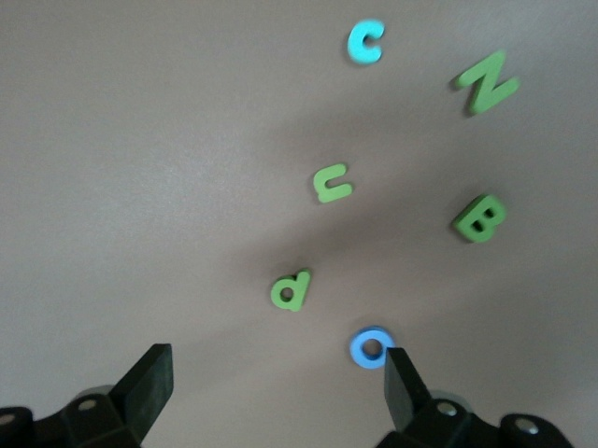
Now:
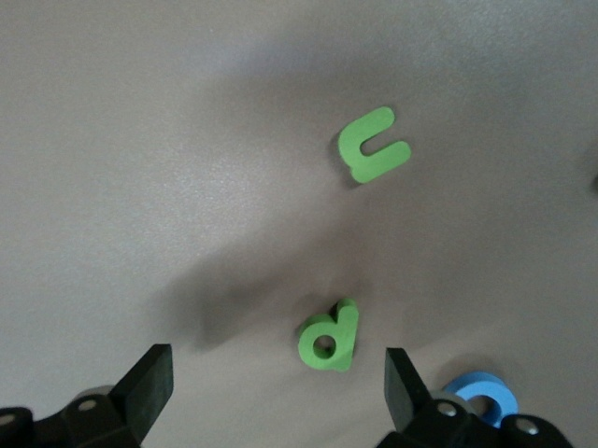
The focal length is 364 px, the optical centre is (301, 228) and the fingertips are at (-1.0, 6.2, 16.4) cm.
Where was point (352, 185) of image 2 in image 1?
[318, 203]
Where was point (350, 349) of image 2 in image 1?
[301, 298]
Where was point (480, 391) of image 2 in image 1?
[373, 336]
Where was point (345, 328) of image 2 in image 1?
[300, 284]
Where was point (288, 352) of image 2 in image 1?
[264, 296]
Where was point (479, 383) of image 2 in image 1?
[373, 331]
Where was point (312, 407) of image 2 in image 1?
[273, 333]
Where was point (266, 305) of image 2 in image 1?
[255, 266]
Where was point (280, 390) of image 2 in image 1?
[255, 321]
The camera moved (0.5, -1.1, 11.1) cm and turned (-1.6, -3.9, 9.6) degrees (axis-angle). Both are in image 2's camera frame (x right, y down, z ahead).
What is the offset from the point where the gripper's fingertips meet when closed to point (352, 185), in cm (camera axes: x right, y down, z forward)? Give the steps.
In image 1: (318, 203)
Lens distortion: small, but the parallax is too slight for a reliable depth
Depth by eye ≈ 14.9 cm
Right of the camera = (x - centre x) · depth / focal length = (352 - 301) · 14.9 / 364 = 2.1 cm
Down from the camera = (y - centre y) · depth / focal length = (185 - 228) · 14.9 / 364 = -1.8 cm
Offset = (right, down, depth) - fingertips = (2.1, -1.8, 14.9) - (-1.0, 6.2, 16.4) = (3.1, -8.0, -1.5) cm
Would the fingertips close on that exact spot? no
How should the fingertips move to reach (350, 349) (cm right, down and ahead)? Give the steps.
In image 1: (301, 298)
Lens distortion: small
With the camera's turn undone = (301, 298) rotated by (1.6, 3.9, -9.6) degrees = (336, 285)
Parallax in y = 285 - 349 = -64 px
Pixels from centre = 285 - 228 = 57 px
Depth = (focal length · move down - pixels from centre · move ahead) / parallax = (364 · (-1.1) - 57 · 11.1) / (-64) = (-400.4 - 632.7) / (-64) = -1033.1 / (-64) = 16.1 cm
Right of the camera = (x - centre x) · depth / focal length = (350 - 301) · 16.1 / 364 = 2.2 cm
Down from the camera = (y - centre y) · depth / focal length = (349 - 228) · 16.1 / 364 = 5.4 cm
Offset = (right, down, depth) - fingertips = (2.2, 5.4, 16.1) - (-1.0, 6.2, 16.4) = (3.2, -0.8, -0.3) cm
Would the fingertips close on that exact spot? maybe
